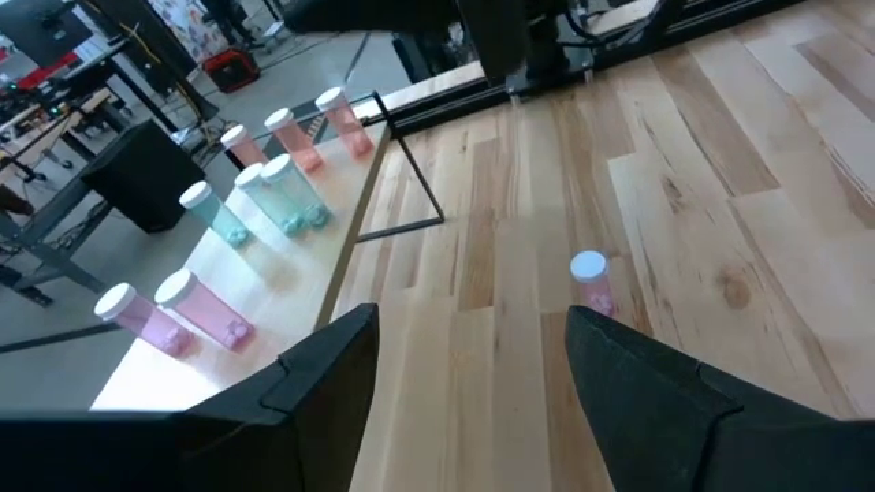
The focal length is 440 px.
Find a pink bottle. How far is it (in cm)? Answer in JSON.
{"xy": [123, 308], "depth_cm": 29.7}
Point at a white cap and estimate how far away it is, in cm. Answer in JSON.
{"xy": [591, 261], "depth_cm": 33.8}
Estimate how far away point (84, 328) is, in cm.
260.3
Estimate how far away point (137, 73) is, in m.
4.000
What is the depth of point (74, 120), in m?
3.223
